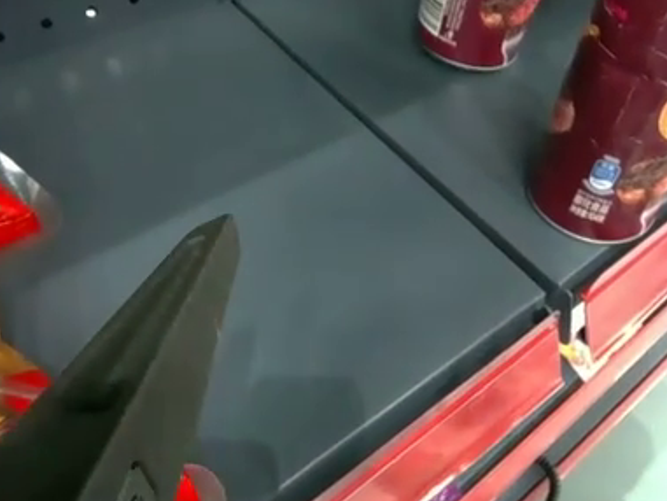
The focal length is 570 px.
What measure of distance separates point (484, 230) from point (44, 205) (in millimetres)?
200

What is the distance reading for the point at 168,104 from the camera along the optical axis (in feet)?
1.09

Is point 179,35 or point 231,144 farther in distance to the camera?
point 179,35

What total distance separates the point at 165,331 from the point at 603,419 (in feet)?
3.96

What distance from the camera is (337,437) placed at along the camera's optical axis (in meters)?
0.21

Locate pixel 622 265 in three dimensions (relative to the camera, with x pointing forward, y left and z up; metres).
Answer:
(0.257, -0.136, -0.007)

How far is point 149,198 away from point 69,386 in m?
0.21

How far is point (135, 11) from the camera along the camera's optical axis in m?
0.37

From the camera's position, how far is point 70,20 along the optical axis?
355 millimetres

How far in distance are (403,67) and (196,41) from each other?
0.410ft

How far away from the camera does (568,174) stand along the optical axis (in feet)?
0.84

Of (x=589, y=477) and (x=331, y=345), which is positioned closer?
(x=331, y=345)

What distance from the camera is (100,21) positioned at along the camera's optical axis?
36.3 centimetres

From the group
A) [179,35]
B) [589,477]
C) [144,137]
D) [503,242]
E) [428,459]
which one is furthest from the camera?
[589,477]

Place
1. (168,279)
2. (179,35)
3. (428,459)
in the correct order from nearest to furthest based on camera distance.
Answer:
(168,279) → (428,459) → (179,35)

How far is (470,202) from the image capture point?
284 mm

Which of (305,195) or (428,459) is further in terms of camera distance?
(305,195)

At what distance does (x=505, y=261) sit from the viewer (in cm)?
26.0

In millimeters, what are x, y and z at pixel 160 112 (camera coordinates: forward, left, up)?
(326, 90, 72)

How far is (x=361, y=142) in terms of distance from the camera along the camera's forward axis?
1.026ft

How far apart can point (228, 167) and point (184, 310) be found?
20.7cm

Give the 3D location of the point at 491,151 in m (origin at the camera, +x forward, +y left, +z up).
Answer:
(0.307, -0.086, 0.053)
